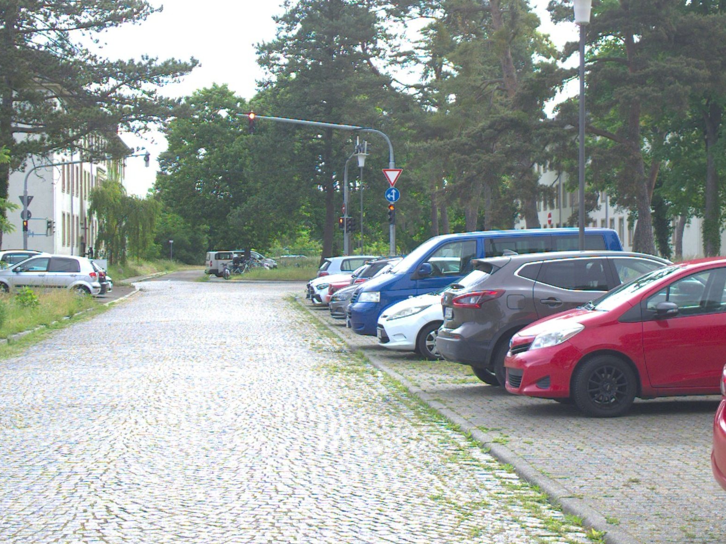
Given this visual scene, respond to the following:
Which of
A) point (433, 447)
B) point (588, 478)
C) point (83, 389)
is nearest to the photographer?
point (588, 478)

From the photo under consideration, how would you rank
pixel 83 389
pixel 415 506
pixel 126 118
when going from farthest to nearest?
pixel 126 118, pixel 83 389, pixel 415 506

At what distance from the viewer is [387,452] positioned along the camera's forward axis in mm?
12422

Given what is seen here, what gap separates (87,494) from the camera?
9.98 metres

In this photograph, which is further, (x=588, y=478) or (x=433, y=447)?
(x=433, y=447)

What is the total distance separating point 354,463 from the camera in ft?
38.3

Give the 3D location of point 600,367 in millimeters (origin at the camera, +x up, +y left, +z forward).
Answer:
(-891, -2230, 15039)

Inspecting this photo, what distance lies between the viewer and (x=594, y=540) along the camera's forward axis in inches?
357

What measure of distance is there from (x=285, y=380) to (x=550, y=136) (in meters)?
32.2

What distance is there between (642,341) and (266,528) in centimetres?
703

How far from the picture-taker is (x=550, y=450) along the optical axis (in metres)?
12.8

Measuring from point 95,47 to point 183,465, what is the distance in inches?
2494

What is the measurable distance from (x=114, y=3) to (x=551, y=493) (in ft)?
208

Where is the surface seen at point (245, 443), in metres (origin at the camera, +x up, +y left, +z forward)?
(-1.36, 0.94, 12.69)

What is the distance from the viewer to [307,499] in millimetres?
9907

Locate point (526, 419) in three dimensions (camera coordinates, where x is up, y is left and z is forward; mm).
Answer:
(-1404, -1567, 15316)

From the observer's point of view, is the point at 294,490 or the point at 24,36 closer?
the point at 294,490

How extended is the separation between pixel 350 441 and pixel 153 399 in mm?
3821

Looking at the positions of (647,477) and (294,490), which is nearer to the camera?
(294,490)

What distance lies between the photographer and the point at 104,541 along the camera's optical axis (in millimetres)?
8286

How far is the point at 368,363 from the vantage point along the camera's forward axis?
2331cm

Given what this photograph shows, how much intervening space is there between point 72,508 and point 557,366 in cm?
670

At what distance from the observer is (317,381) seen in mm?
19365
